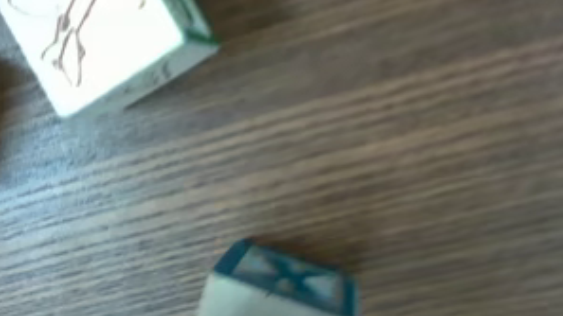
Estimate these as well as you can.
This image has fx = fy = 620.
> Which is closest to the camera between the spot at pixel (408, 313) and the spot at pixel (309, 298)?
The spot at pixel (309, 298).
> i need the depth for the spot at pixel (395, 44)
~5.4 inches.
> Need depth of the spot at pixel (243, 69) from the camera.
~5.6 inches.
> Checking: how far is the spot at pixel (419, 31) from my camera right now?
~5.4 inches.
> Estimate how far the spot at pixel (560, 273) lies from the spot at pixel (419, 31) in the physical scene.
~2.4 inches.
